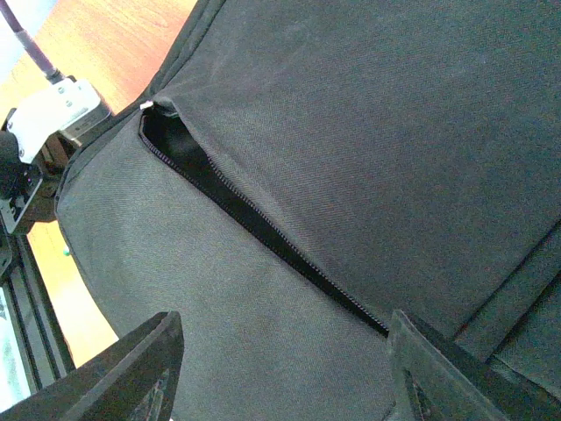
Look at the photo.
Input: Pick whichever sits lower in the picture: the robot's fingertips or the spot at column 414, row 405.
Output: the spot at column 414, row 405
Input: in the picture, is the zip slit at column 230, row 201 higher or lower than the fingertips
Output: higher
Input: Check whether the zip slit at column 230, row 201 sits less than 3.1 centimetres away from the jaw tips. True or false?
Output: false
